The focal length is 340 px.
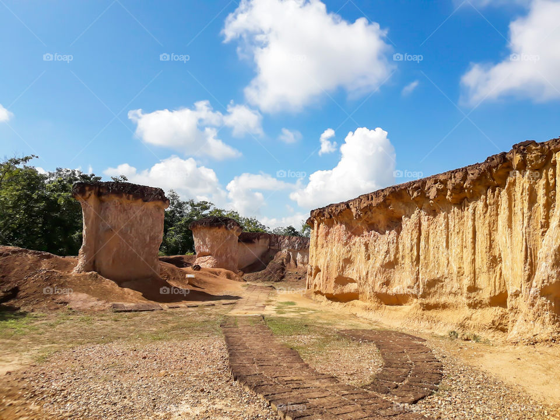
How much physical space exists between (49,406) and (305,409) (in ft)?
9.20

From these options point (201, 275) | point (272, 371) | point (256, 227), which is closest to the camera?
point (272, 371)

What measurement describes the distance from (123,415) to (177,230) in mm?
32325

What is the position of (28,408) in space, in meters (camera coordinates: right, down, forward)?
(-2.72, 2.15, 3.71)

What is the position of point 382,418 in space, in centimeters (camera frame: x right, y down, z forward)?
(105, 212, 348)

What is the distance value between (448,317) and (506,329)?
1263 millimetres

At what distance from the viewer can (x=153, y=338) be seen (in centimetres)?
702

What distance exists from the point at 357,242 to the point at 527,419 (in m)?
8.19

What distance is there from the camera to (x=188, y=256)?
1067 inches

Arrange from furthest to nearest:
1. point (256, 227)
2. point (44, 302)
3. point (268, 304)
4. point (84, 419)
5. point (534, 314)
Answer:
point (256, 227), point (268, 304), point (44, 302), point (534, 314), point (84, 419)

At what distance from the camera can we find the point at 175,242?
111ft

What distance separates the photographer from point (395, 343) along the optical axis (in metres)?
6.61

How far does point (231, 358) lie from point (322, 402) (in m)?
1.98

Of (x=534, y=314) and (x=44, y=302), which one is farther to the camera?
(x=44, y=302)

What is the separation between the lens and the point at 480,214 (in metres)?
7.18

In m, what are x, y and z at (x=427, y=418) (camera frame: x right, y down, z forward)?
(1.52, 2.15, 3.52)

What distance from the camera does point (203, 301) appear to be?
1386 cm

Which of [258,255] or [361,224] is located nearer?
[361,224]

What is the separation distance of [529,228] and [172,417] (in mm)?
6404

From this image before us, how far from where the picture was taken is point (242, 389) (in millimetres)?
4246

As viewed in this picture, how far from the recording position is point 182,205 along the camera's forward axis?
44.9 m

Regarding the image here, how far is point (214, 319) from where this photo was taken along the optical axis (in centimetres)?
930

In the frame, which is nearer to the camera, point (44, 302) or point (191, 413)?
point (191, 413)
